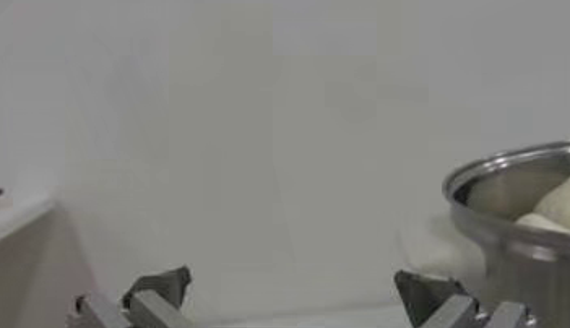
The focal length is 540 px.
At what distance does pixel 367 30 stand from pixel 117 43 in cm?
31.4

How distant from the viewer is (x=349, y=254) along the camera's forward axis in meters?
0.70

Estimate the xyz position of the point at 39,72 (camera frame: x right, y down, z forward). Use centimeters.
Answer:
(-31.7, -11.8, 67.9)

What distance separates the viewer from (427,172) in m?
0.68

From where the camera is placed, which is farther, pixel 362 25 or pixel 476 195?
pixel 362 25

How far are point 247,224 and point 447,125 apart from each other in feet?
0.93

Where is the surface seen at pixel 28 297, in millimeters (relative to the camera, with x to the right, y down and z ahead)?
(-353, 183, 728)

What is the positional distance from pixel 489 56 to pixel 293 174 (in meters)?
0.28

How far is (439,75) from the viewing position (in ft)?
2.15

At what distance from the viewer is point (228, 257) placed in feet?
2.32

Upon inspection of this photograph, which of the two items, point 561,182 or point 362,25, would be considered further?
point 362,25

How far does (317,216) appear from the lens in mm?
693

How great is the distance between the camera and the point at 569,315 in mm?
284

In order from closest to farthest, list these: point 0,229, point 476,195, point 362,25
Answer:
point 476,195, point 0,229, point 362,25

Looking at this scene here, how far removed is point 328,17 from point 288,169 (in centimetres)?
19.6

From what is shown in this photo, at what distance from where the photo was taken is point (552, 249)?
11.14 inches

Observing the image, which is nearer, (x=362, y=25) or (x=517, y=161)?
(x=517, y=161)

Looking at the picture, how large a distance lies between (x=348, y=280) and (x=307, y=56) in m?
0.29

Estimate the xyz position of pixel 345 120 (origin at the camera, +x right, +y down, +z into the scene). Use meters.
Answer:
(0.075, -0.054, 0.671)

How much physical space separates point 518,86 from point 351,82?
203mm

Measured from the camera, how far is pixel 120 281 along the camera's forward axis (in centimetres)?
72.0

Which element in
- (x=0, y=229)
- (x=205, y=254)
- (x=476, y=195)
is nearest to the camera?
(x=476, y=195)

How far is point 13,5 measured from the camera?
0.67 m
